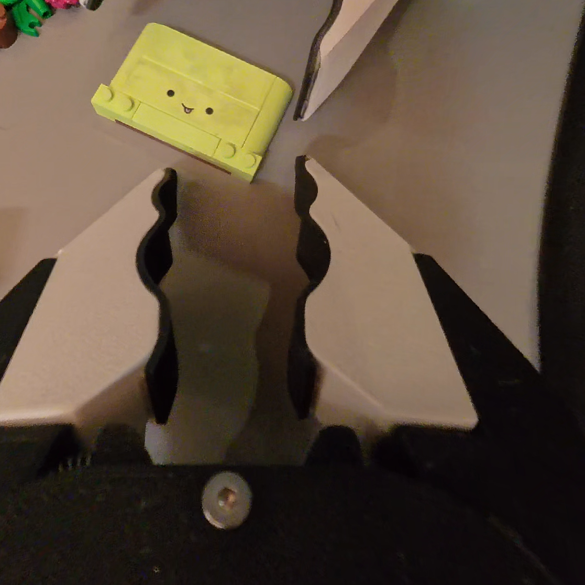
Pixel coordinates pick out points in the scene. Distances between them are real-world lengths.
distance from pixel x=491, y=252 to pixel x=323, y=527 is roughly 143 mm
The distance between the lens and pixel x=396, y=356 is 79 mm.
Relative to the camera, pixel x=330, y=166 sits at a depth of 160 mm.
